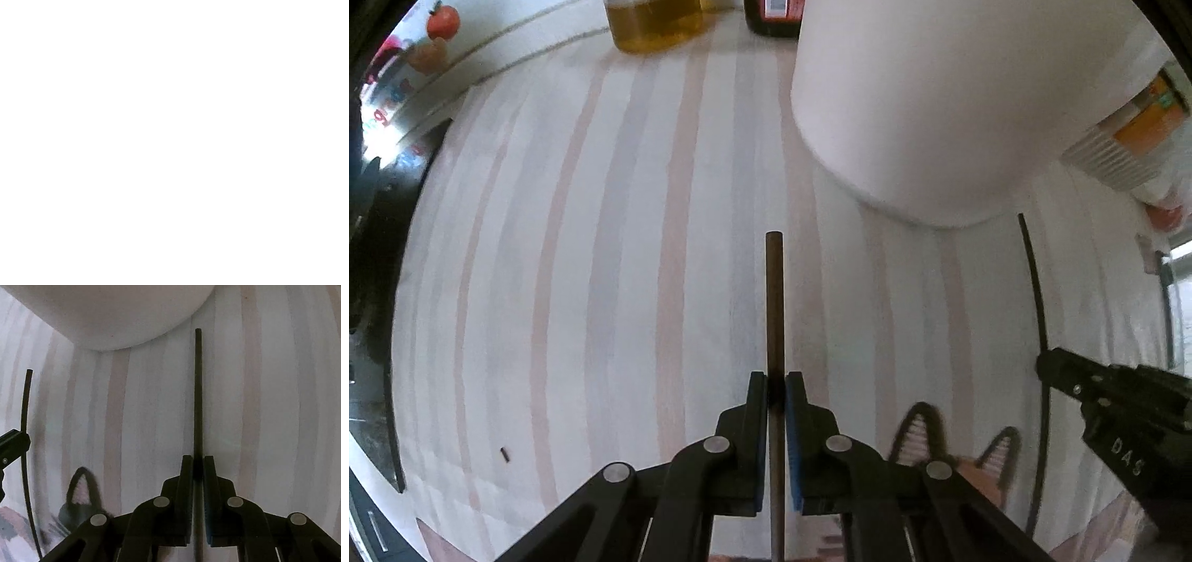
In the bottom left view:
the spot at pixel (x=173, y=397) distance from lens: 13 cm
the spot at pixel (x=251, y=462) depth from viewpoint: 12 cm
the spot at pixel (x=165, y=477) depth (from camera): 13 cm
